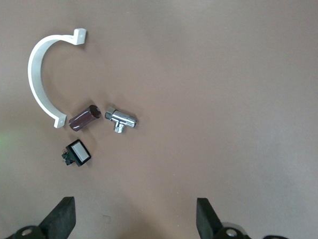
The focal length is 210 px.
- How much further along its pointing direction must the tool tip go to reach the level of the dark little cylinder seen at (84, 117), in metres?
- About 0.239 metres.
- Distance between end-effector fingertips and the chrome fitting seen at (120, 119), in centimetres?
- About 23.9 centimetres.
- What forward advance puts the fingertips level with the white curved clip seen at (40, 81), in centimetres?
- About 27.6 centimetres.
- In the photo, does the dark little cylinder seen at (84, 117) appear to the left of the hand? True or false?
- True.
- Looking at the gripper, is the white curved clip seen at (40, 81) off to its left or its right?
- Left.
